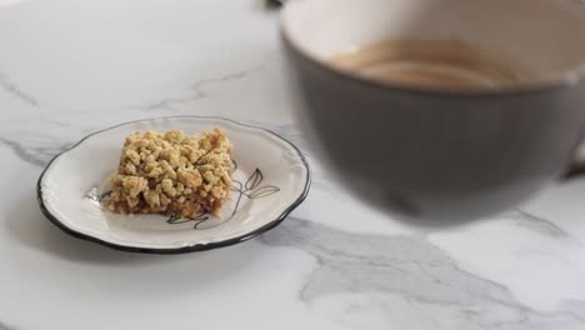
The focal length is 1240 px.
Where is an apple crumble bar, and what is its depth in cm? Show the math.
Location: (173, 174)
Endpoints: (110, 183), (231, 164)
Apparent size = sqrt((231 - 110)^2 + (183 - 164)^2) = 122 px
Physical size ≈ 7.1 cm
Distance from the camera = focal length * physical size / apparent size = 1240 * 7.1 / 122 = 72.2 cm
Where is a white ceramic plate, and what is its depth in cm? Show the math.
Location: (163, 234)
Endpoints: (40, 199), (310, 179)
Apparent size = sqrt((310 - 40)^2 + (199 - 179)^2) = 271 px
Physical size ≈ 16.1 cm
Distance from the camera = focal length * physical size / apparent size = 1240 * 16.1 / 271 = 73.7 cm
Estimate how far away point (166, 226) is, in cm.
71.1
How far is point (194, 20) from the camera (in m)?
0.995
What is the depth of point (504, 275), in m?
0.679
